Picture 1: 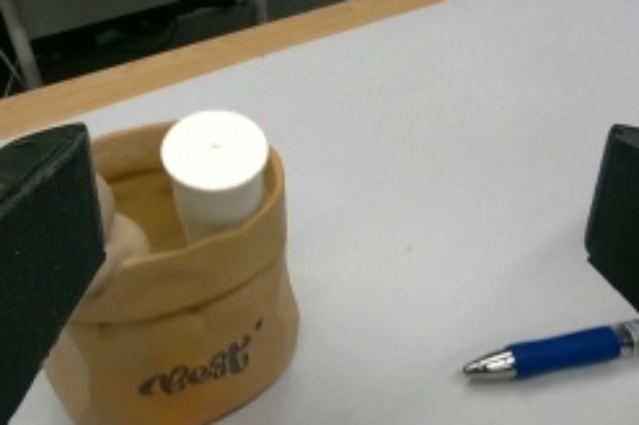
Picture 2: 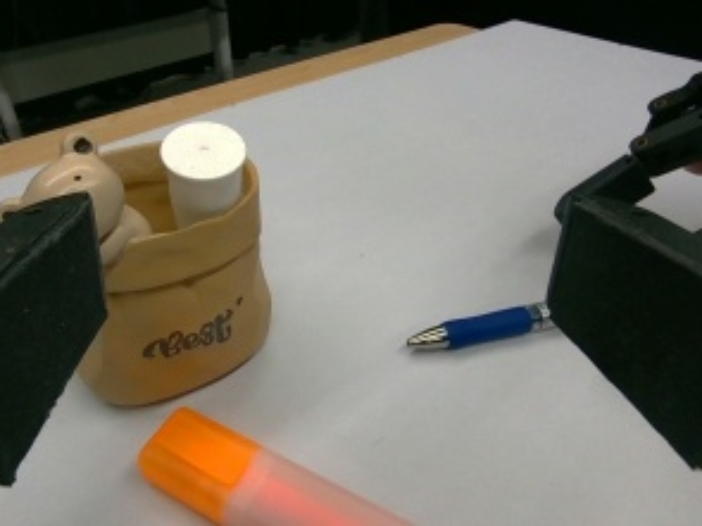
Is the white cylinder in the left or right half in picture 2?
left
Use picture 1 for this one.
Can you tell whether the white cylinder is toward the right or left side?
left
